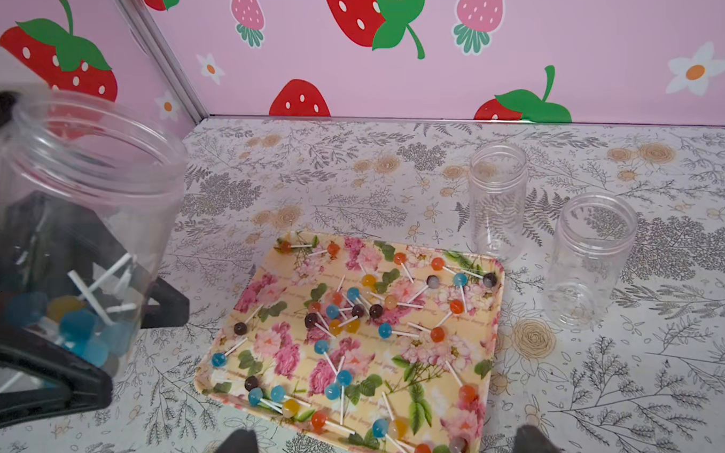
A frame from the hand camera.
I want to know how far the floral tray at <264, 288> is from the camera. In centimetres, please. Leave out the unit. 46
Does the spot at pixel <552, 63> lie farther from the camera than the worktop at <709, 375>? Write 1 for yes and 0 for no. 1
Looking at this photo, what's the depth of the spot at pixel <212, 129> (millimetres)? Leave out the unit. 807
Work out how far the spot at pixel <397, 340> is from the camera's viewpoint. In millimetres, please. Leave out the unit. 364
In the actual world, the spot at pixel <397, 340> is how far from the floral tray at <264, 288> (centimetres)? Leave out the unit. 19
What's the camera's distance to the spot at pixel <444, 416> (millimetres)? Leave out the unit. 306
